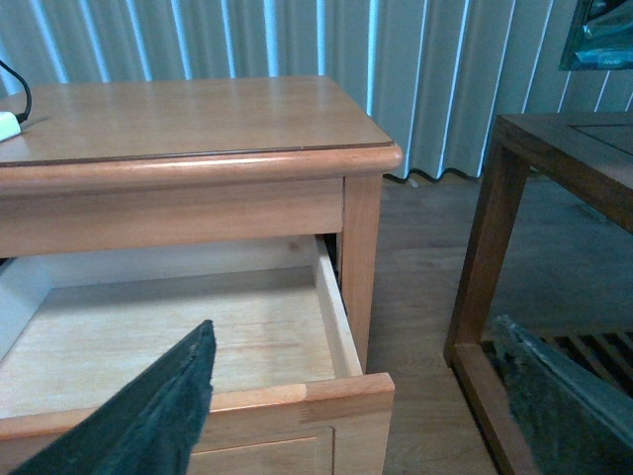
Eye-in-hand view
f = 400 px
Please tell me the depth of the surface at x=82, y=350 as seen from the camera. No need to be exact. 41 cm.
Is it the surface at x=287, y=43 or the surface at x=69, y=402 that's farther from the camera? The surface at x=287, y=43.
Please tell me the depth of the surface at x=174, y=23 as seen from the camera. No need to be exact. 116 cm.
